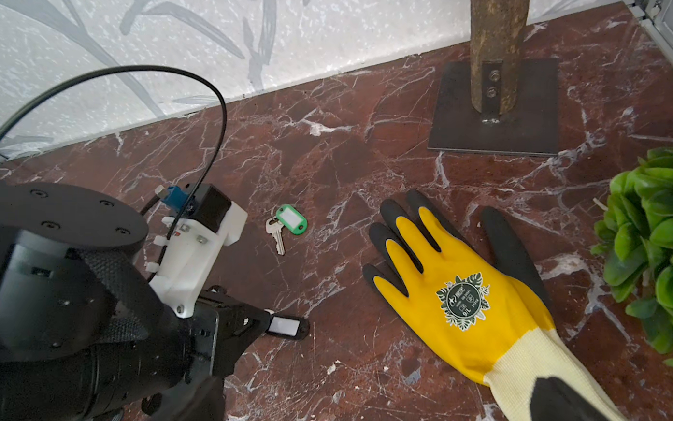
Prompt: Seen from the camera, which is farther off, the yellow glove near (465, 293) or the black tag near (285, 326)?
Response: The black tag

